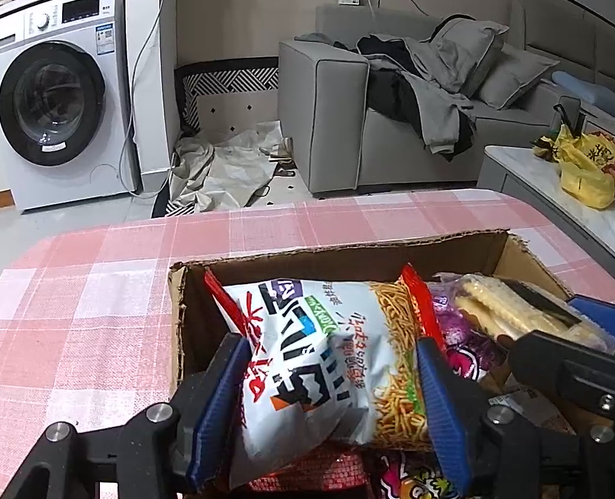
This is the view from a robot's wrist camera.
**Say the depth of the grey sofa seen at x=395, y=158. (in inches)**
70.6 in

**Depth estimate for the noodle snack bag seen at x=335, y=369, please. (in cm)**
10.4 cm

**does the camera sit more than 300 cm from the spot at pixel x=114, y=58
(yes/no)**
no

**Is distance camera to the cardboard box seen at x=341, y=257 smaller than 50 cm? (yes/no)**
yes

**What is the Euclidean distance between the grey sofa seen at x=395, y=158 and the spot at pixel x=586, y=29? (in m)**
2.815 m

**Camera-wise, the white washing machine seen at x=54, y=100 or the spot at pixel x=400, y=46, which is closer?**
the white washing machine seen at x=54, y=100

